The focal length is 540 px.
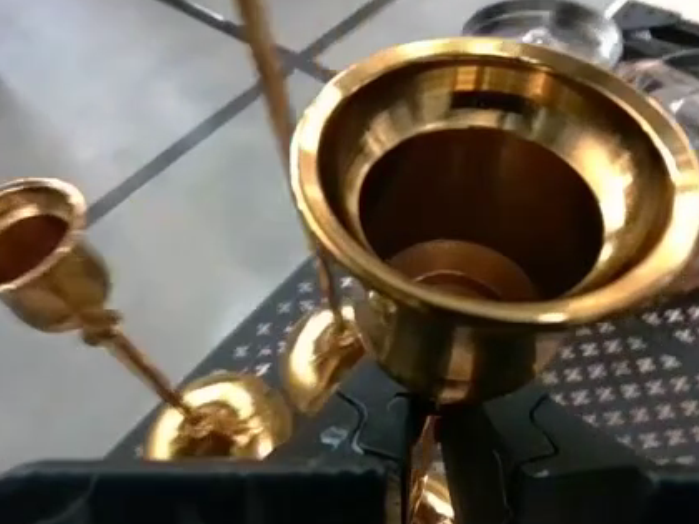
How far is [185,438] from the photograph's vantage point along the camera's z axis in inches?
9.61

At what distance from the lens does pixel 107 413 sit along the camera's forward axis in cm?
139.3

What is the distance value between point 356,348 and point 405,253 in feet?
0.552

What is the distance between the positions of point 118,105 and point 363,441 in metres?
2.435

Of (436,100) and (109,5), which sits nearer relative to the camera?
(436,100)

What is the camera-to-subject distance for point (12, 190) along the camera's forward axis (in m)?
0.131

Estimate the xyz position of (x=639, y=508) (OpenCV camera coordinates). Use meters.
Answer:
(0.019, 0.016, 0.035)

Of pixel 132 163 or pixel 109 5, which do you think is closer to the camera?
pixel 132 163

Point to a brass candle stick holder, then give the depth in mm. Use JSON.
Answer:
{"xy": [493, 213], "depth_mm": 92}

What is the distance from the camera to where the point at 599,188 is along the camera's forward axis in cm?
8.0

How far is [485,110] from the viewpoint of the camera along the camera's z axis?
0.086 metres

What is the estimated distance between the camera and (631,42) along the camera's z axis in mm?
601

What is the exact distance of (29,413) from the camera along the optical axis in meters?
1.427

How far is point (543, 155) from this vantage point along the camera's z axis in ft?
0.280

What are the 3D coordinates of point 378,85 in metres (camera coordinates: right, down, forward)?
(0.004, -0.026, 0.079)

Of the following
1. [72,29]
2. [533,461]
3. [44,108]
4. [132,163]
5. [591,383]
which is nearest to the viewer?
[533,461]

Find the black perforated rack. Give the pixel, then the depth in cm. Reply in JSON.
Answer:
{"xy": [669, 378], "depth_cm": 24.3}

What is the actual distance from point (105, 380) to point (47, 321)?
4.816 feet

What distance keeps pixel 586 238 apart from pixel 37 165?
2.336 meters
